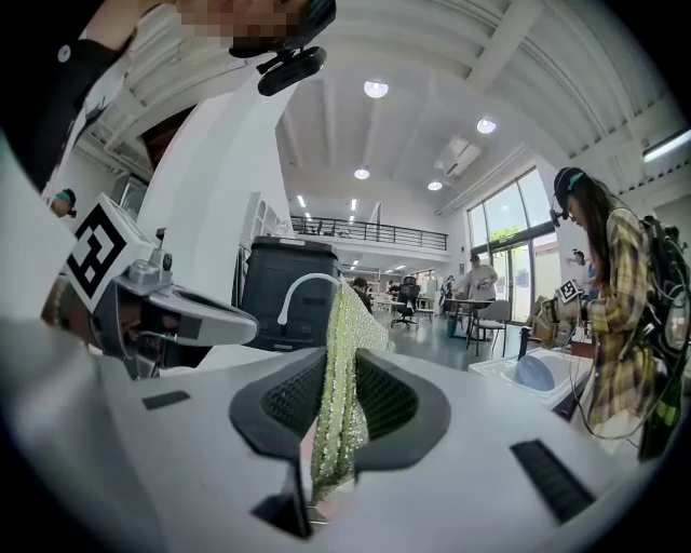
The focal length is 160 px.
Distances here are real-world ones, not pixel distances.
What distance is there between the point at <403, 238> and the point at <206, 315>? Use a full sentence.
A straight line from the point at <403, 238> to the point at <206, 315> would be 6649 millimeters long.

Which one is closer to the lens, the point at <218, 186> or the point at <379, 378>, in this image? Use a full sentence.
Out of the point at <218, 186> and the point at <379, 378>, closest to the camera is the point at <379, 378>.

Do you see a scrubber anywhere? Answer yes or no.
Yes

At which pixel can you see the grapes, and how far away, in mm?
I'd need a view that shows the grapes, and this one doesn't.

